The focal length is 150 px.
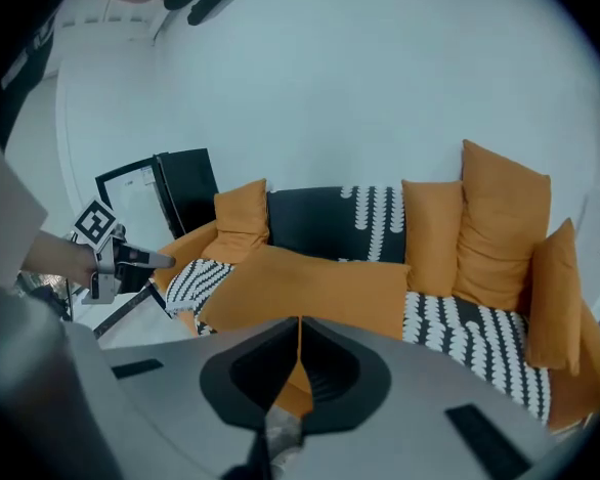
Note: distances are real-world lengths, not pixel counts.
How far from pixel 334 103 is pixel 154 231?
1620mm

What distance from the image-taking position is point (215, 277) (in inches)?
25.63

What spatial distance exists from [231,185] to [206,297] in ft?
2.375

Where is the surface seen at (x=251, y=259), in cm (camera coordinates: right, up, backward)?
(-15.0, -6.0, -46.2)

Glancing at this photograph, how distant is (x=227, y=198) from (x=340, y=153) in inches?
24.93

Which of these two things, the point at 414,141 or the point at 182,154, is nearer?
the point at 414,141

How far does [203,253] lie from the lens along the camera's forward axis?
804 mm

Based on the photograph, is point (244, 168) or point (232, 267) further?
point (244, 168)

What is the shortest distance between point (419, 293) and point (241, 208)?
0.832m

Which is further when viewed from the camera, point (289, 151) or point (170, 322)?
point (170, 322)

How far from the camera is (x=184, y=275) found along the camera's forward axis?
0.691m

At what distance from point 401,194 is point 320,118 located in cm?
43.6

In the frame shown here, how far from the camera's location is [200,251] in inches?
32.03

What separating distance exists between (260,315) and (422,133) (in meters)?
0.745

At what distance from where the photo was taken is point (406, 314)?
1.070 ft

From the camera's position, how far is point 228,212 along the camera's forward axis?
2.633ft

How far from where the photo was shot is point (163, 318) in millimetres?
906

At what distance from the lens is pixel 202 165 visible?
0.880 meters

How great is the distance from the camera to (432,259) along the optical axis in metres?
0.372

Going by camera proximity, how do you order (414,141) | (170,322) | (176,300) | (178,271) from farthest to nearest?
(170,322), (178,271), (176,300), (414,141)

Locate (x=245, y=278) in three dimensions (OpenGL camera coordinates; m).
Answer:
(-0.146, -0.104, -0.391)

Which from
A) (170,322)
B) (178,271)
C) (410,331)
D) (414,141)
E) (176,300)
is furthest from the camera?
(170,322)

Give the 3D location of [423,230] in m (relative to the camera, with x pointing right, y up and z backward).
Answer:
(0.367, 0.028, -0.391)
